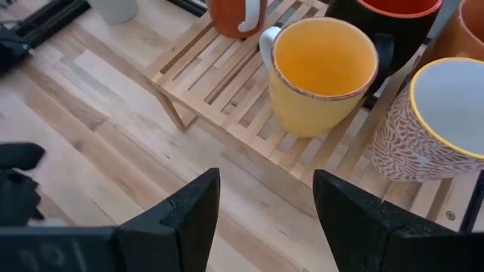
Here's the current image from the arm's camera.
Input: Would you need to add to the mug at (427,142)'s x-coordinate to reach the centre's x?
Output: No.
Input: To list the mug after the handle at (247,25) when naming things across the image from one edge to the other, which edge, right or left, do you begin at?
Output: Left.
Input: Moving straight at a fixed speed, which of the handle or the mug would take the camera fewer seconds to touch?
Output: The mug.
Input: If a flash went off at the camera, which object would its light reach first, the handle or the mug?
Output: The mug.
